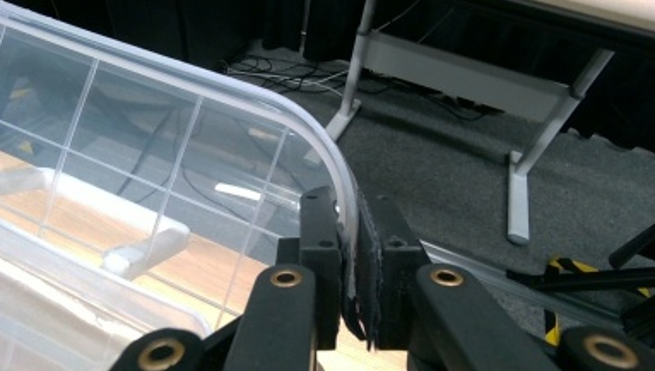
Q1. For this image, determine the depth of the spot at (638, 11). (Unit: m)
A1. Roughly 0.77 meters.

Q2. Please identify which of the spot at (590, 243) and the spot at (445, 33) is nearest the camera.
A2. That's the spot at (590, 243).

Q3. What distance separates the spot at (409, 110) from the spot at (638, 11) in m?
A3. About 1.01 meters.

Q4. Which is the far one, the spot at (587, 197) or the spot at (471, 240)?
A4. The spot at (587, 197) lies farther out.

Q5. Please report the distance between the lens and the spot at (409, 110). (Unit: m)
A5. 1.75 meters or so.

